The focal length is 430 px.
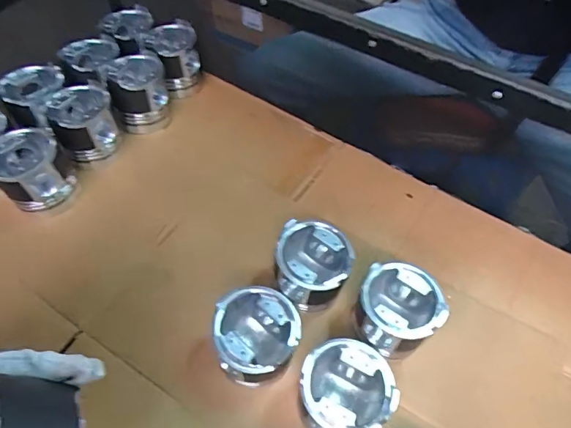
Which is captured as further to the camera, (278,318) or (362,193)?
(362,193)

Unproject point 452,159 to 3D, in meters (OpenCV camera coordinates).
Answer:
(0.315, -0.103, 0.812)

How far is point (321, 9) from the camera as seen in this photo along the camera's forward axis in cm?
62.9

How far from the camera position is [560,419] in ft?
1.77

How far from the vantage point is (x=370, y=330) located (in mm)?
524

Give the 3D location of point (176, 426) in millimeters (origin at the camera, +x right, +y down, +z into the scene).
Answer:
(-134, 261, 528)

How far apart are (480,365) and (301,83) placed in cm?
57.6

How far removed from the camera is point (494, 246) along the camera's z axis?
67.6 cm

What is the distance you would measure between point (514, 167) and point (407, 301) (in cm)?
43.6

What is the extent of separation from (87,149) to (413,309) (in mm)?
547

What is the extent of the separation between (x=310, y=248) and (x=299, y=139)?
278 mm

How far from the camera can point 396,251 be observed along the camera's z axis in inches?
26.05

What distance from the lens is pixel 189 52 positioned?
2.605 ft

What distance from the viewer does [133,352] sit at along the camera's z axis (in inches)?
22.43

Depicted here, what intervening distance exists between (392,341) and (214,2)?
0.60 metres

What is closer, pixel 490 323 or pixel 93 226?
pixel 490 323

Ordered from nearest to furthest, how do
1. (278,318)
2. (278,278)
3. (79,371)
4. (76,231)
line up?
(79,371) < (278,318) < (278,278) < (76,231)

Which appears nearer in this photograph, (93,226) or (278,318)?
(278,318)

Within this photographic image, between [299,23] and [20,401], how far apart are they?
0.64 metres

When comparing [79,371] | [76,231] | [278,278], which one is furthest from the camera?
[76,231]

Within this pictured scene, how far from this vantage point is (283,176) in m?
0.73

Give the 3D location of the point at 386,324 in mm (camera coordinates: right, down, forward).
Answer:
(118, 128, 500)

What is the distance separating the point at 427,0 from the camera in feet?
2.49
